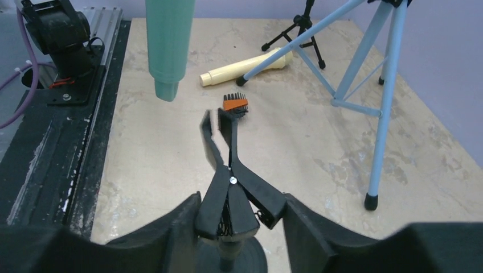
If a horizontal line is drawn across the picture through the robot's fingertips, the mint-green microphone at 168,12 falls above it.
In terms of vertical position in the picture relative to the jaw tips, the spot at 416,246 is further down.
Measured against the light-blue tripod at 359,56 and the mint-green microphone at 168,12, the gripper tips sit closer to the mint-green microphone.
